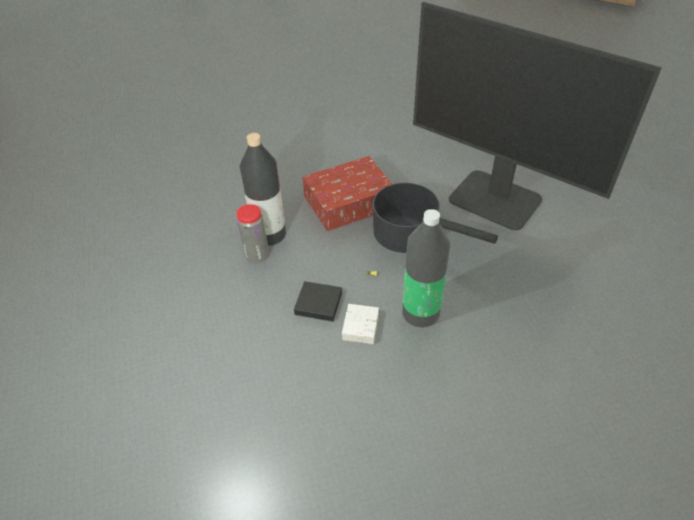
Which is closer to the camera if you compare the bottle at [264, 187] and the pot at [410, 212]?
the bottle
How far is the surface at [526, 119] from where the picture was taken?
about 142 cm
Give the range difference of the surface at [487, 176] relative to the jar at [252, 233].
about 28 cm
How far does the surface at [256, 490] lie from the point of view of this shot?
about 110 cm
The box at [318, 301]: less than 91 cm from camera? Write 1 for yes and 0 for no.
0
